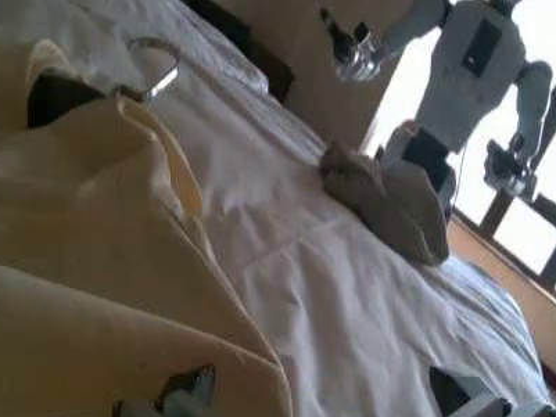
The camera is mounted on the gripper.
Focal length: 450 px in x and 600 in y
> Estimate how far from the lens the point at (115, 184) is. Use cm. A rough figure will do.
28
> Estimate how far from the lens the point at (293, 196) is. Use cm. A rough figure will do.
76
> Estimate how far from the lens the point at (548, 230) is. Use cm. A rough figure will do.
400
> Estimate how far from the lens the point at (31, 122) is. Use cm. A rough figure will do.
33
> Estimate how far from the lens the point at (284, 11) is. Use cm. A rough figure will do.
352
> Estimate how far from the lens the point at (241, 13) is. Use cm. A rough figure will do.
347
